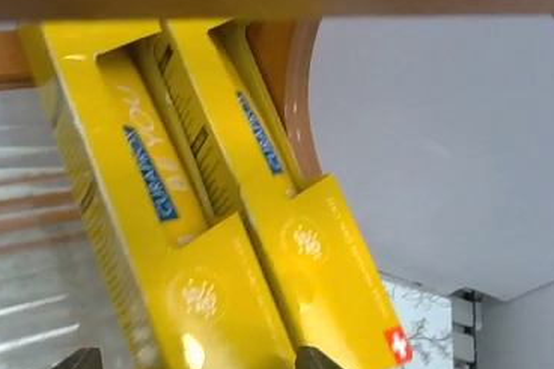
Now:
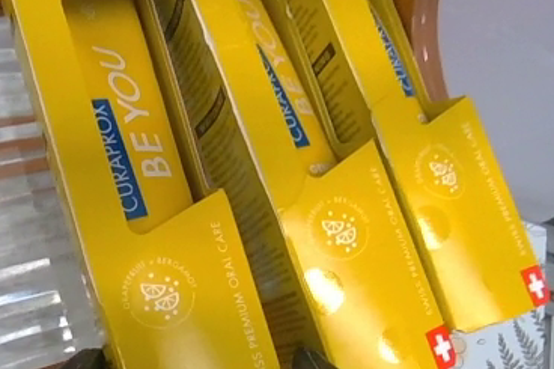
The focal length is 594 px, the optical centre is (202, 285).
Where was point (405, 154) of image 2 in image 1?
[271, 225]
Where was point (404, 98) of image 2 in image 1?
[271, 175]
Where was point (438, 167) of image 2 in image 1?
[302, 237]
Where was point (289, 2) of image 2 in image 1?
[169, 90]
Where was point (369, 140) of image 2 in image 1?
[234, 213]
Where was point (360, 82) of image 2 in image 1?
[229, 160]
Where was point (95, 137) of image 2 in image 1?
moved
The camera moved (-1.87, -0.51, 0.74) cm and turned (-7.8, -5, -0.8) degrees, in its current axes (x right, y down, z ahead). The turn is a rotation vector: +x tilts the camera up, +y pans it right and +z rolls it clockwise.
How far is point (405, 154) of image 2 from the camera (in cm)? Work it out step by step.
Same point in image 1: (271, 225)
Lens distortion: small
Without the rotation = (271, 225) rotated by (7.8, 5, 0.8) degrees = (328, 142)
Parallax in x = 328 - 405 = -77 px
Pixels from centre = 328 - 202 = 126 px
Depth = (focal length · move right - pixels from centre · move ahead) / parallax = (594 · (-1.87) - 126 · 0.74) / (-77) = (-1110.78 - 93.24) / (-77) = -1204.02 / (-77) = 15.6 cm
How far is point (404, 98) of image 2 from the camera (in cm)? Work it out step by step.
Same point in image 1: (271, 175)
Lens distortion: small
Without the rotation = (271, 175) rotated by (7.8, 5, 0.8) degrees = (330, 88)
Parallax in x = 330 - 404 = -74 px
Pixels from centre = 330 - 202 = 128 px
Depth = (focal length · move right - pixels from centre · move ahead) / parallax = (594 · (-1.87) - 128 · 0.74) / (-74) = (-1110.78 - 94.72) / (-74) = -1205.5 / (-74) = 16.3 cm
